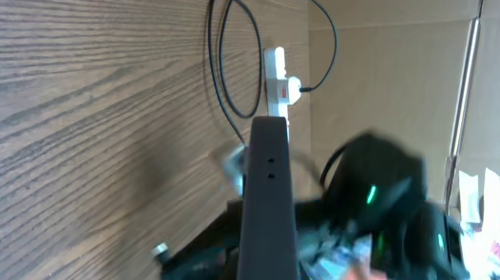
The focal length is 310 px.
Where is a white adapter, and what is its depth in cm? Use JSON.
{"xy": [282, 85], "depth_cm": 58.5}
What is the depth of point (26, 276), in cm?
20.2
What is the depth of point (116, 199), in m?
0.271
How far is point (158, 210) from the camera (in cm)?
32.4
